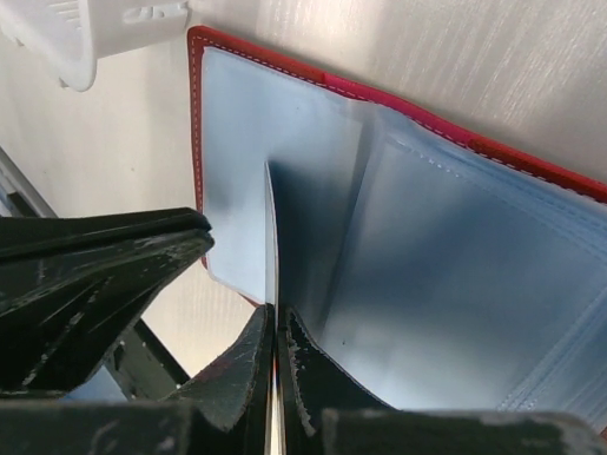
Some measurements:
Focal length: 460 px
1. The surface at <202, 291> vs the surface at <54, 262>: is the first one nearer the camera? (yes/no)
No.
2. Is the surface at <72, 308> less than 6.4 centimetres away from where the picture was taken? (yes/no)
No.
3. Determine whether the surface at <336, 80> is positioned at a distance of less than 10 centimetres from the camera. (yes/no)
No.
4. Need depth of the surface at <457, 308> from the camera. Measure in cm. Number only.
11.9
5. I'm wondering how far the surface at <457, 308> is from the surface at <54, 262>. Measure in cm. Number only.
11.7
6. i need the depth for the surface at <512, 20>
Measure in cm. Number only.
9.1
